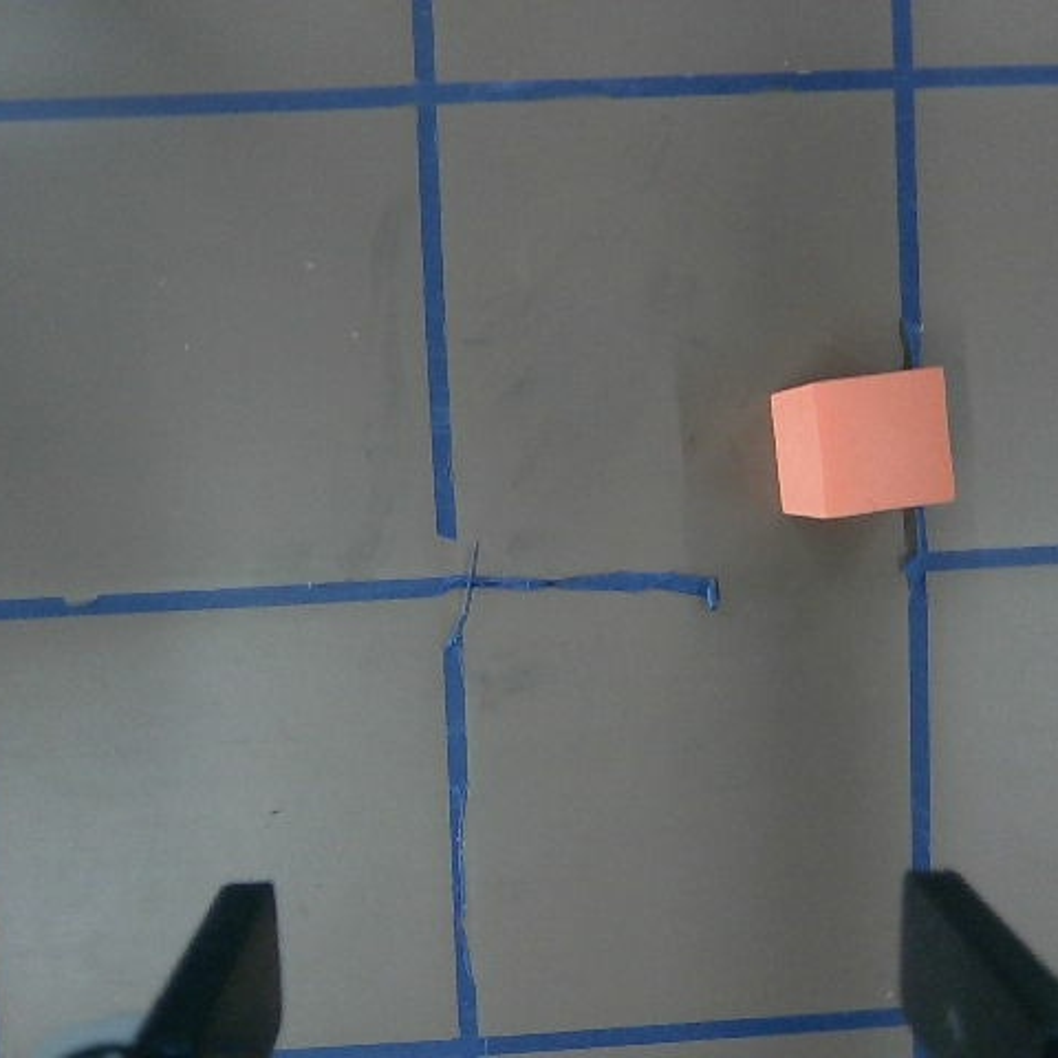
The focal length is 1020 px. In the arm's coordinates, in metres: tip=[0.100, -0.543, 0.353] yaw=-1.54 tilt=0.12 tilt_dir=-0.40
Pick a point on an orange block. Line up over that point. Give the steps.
Orange block: at (862, 441)
Where the gripper would land: (504, 651)
Offset right in the image ~ 0.159 m
Offset up in the image ~ 0.095 m
Image right, in the arm's axes = (cos(yaw), sin(yaw)) = (cos(-1.54), sin(-1.54)) = (0.031, -1.000)
Image up, in the arm's axes = (-sin(yaw), cos(yaw)) = (1.000, 0.031)
Move = offset right * image right + offset up * image up = 0.159 * (0.031, -1.000) + 0.095 * (1.000, 0.031) = (0.100, -0.156) m
Goal = tip + move = (0.100, -0.543) + (0.100, -0.156) = (0.200, -0.699) m
Length of the move = sqrt(0.100**2 + (-0.156)**2) = 0.185 m
Lined up before the move (within 0.02 m)? 0.185 >= 0.02, so no
